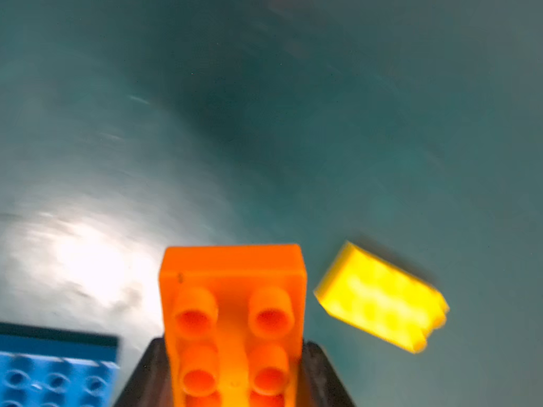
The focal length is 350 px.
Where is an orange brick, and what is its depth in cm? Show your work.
Position in the image: (233, 292)
Endpoints: (170, 365), (298, 362)
Span in pixels = √((298 - 170)² + (365 - 362)²) = 128 px
Actual span ≈ 2.9 cm
Distance from the camera = focal length · actual span / span in pixels = 350 · 2.9 / 128 = 7.9 cm
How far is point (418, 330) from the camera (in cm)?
19.1
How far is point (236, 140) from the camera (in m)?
0.150
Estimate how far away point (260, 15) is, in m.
0.137
